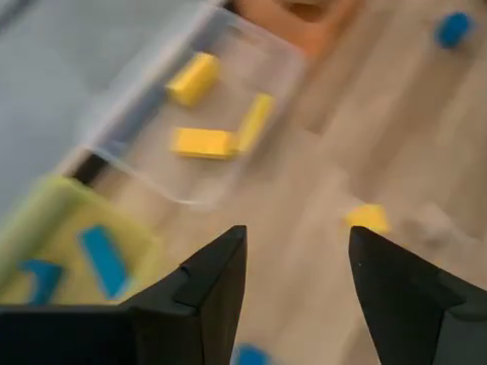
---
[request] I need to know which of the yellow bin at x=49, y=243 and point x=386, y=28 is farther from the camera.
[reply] Point x=386, y=28
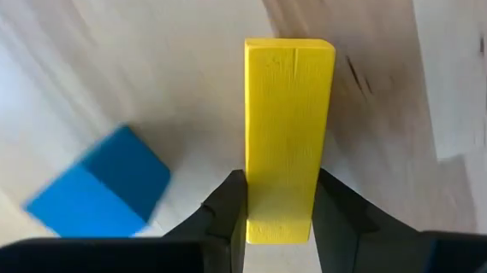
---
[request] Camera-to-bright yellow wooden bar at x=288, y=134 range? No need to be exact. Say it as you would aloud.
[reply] Eight centimetres
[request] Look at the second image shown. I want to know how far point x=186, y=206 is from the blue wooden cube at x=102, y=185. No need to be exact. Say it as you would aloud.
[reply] Four centimetres
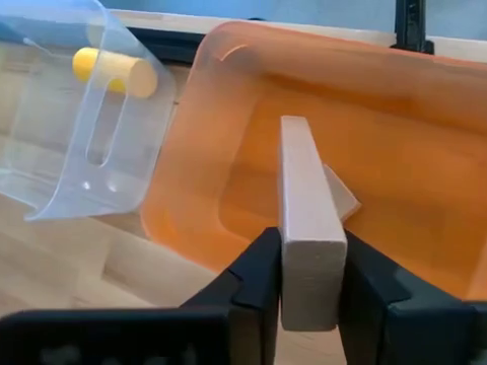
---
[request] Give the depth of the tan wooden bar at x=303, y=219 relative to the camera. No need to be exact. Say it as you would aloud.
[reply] Eight centimetres
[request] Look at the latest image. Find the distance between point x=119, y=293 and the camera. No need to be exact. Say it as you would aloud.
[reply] Twenty-seven centimetres
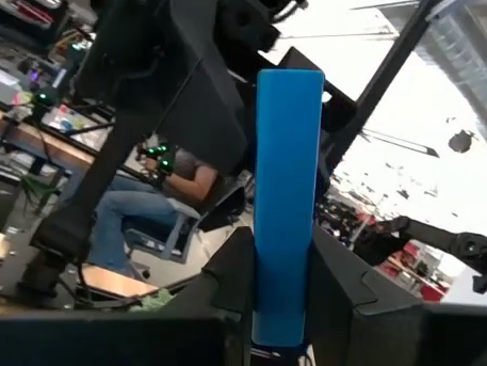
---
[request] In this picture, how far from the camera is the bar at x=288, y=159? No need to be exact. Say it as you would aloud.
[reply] Nine centimetres
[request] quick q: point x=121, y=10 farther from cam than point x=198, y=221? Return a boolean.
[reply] False
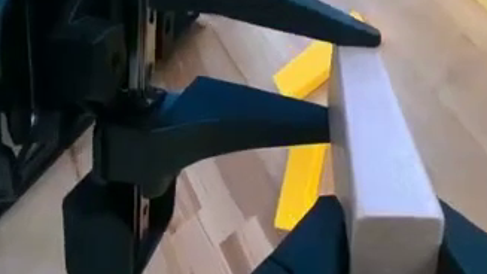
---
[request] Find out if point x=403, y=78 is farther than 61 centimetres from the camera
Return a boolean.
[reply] False
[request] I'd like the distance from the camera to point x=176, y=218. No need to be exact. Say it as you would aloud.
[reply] Forty-seven centimetres
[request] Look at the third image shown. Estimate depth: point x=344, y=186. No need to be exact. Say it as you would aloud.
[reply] Twenty-one centimetres
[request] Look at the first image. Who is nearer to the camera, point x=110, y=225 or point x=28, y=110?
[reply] Point x=110, y=225
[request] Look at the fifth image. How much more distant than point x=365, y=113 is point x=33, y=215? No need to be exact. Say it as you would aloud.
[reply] Forty-nine centimetres
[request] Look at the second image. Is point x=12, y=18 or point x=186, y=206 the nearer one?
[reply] Point x=12, y=18
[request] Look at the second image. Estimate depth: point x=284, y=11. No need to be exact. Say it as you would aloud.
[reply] Nine centimetres
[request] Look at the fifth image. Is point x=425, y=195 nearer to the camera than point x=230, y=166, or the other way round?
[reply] Point x=425, y=195
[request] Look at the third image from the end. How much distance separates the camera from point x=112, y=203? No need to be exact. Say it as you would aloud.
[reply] Twenty-five centimetres
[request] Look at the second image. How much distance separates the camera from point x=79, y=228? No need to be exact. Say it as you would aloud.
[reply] Nine centimetres
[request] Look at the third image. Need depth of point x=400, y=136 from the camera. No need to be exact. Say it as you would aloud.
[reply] Twenty centimetres
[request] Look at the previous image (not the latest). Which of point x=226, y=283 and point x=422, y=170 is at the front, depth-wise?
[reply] Point x=226, y=283
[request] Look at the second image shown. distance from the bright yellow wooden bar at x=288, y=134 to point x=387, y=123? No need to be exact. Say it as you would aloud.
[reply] Four centimetres
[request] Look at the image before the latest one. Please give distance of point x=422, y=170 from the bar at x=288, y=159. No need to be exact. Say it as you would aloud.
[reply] Four hundred four centimetres
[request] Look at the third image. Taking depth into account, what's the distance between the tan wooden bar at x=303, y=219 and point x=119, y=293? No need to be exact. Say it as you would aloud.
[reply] Twenty-three centimetres
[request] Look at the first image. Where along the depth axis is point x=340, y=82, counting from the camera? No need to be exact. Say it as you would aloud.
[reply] Forty-one centimetres
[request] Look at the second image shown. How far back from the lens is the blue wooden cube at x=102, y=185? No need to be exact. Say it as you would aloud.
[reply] Nine centimetres
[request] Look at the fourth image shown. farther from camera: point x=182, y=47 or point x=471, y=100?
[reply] Point x=471, y=100
